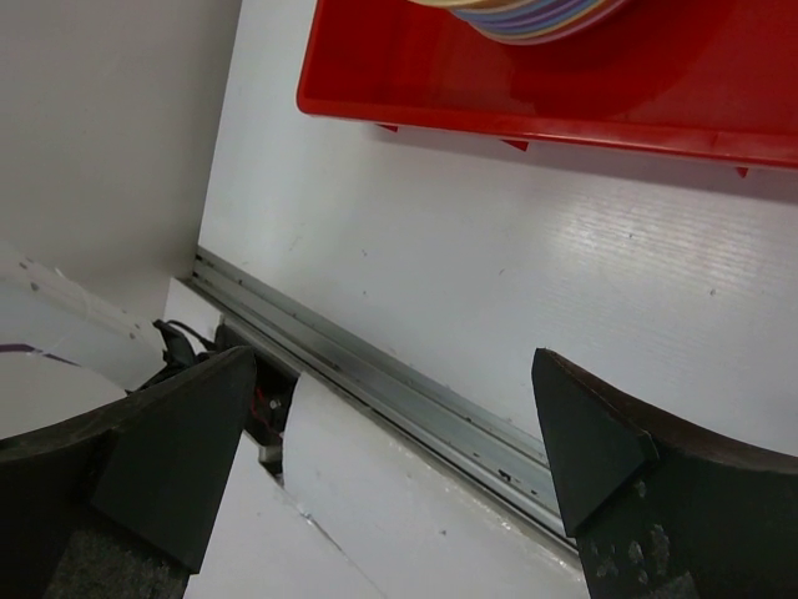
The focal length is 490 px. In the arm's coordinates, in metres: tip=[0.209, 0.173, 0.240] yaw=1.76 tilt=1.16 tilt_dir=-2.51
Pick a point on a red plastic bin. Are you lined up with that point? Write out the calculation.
Red plastic bin: pixel (686, 77)
Spot straight below the gripper: (647, 353)
Error right in the image ≈ 0.033 m
Error up in the image ≈ 0.168 m
Image right, in the arm's axes = (cos(yaw), sin(yaw)) = (cos(1.76), sin(1.76)) = (-0.188, 0.982)
Image up, in the arm's axes = (-sin(yaw), cos(yaw)) = (-0.982, -0.188)
Move = error right × image right + error up × image up = 0.033 × (-0.188, 0.982) + 0.168 × (-0.982, -0.188) = (-0.171, 0.001) m
Goal = tip + move = (0.209, 0.173) + (-0.171, 0.001) = (0.038, 0.174) m
Distance to move = √((-0.171)² + 0.001²) = 0.171 m
Lined up (within 0.02 m)? 0.171 ≥ 0.02, so no
